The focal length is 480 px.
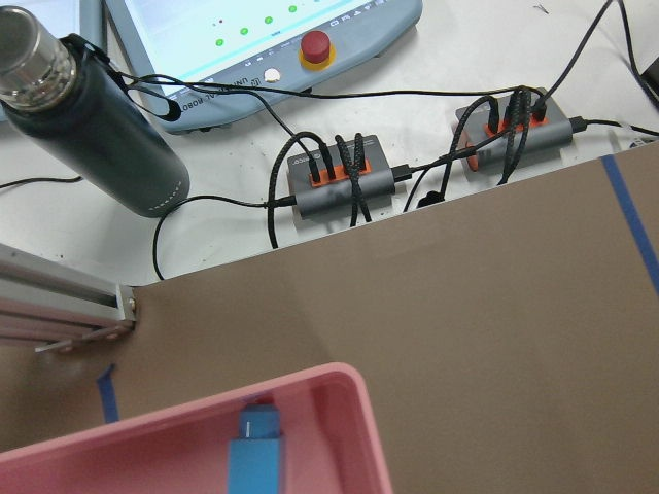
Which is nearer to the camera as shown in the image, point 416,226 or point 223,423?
point 223,423

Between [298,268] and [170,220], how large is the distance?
192 millimetres

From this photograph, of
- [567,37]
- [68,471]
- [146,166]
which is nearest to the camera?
[68,471]

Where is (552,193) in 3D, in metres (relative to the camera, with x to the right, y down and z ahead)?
(0.167, -0.039, 0.359)

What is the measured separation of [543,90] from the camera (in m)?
0.474

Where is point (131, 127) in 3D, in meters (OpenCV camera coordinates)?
(-0.154, -0.091, 0.366)

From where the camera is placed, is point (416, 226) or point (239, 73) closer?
point (416, 226)

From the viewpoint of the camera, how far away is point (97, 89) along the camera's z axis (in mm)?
321

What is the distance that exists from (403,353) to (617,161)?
0.723 ft

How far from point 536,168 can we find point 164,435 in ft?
1.331

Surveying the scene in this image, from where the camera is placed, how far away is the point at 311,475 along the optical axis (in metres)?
0.320

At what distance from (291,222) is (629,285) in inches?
11.44

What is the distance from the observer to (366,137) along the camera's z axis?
0.474 m

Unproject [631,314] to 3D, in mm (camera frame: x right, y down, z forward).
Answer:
(212, 49, 335)

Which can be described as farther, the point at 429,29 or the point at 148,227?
the point at 429,29

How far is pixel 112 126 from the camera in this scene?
0.345 metres

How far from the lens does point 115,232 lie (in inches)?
19.13

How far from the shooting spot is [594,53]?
50.2 cm

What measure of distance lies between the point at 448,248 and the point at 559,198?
0.093m

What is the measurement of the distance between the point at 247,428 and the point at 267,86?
1.070 feet

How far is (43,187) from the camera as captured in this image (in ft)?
1.656

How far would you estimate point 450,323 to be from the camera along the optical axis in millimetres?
340

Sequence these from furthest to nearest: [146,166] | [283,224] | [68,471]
1. [283,224]
2. [146,166]
3. [68,471]
